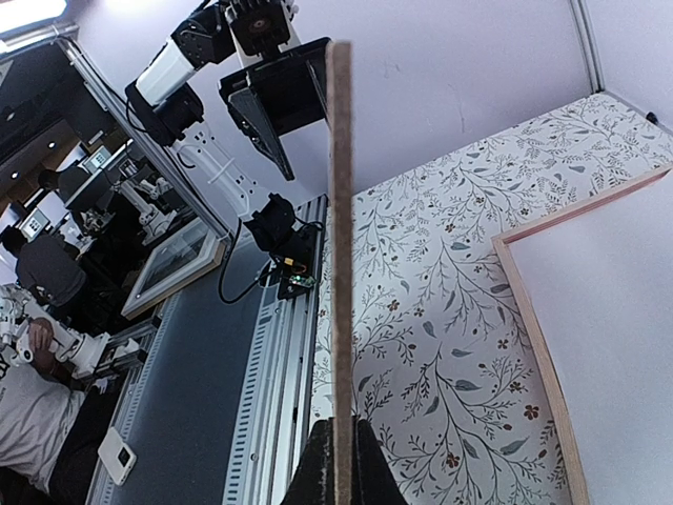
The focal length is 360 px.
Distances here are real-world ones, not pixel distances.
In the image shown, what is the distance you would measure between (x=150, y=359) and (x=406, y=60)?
0.897 metres

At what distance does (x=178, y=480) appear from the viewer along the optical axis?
18.19 inches

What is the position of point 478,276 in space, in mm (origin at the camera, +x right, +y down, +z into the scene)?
(194, 35, 471)

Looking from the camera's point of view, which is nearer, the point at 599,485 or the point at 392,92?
the point at 599,485

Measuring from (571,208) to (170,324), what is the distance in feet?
2.951

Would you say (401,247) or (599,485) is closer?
(599,485)

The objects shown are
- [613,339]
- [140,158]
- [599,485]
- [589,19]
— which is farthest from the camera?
[140,158]

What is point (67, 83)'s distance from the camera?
2.252ft

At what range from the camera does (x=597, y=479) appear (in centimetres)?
22.0

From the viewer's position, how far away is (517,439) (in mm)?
296

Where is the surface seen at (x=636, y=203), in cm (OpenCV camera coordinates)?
(42.3, -6.7, 38.4)

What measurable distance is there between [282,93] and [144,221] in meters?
1.316

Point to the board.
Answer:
(339, 210)

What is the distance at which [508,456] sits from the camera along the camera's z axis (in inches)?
11.37

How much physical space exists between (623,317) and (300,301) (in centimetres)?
50.7

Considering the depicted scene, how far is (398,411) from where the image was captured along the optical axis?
391mm

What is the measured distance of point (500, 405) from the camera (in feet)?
1.091

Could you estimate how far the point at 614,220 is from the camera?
1.290 feet
